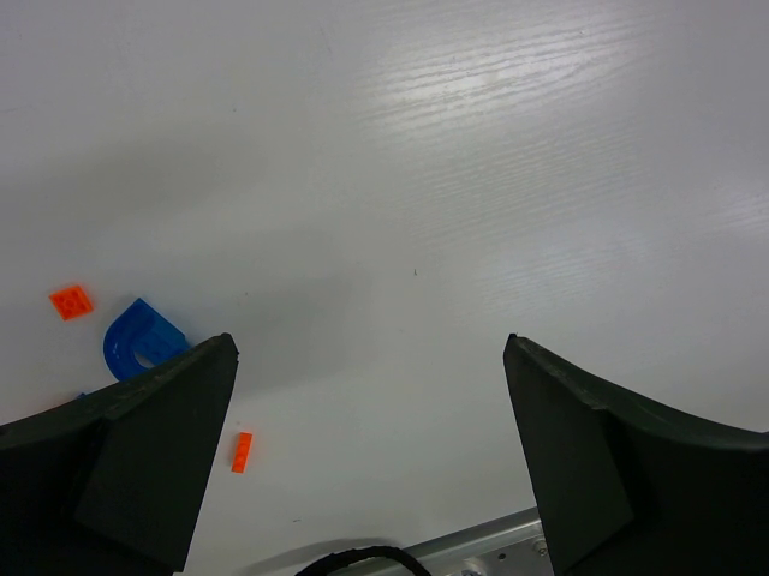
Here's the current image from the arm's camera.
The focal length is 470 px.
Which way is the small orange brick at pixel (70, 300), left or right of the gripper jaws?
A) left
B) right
A) left

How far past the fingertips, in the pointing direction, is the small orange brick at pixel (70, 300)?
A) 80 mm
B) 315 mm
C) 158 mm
A) 80 mm

